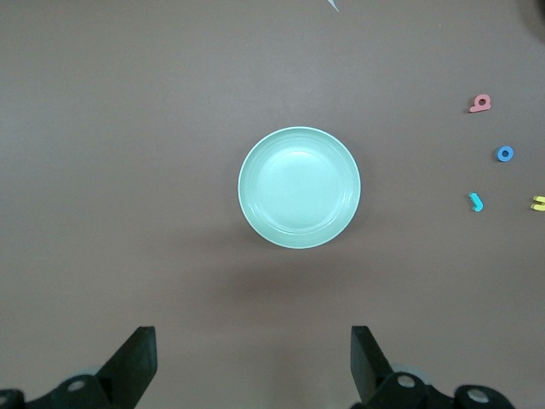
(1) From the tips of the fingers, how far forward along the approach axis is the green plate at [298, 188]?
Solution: 395 millimetres
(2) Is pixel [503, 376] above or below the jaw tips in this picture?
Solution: below
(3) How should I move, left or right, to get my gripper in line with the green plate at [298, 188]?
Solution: right
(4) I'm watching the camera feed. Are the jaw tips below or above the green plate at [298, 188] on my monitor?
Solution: below
